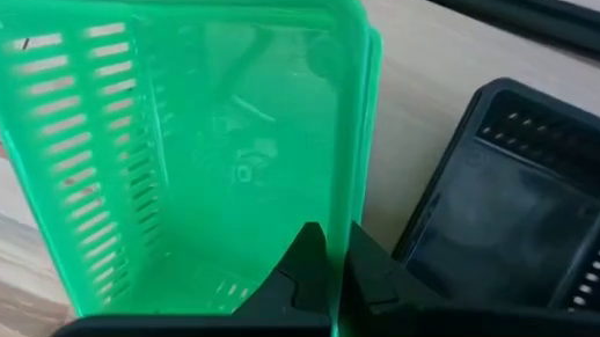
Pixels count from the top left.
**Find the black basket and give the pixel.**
column 521, row 219

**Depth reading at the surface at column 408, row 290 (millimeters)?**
~64 millimetres

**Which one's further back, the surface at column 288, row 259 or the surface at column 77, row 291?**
the surface at column 77, row 291

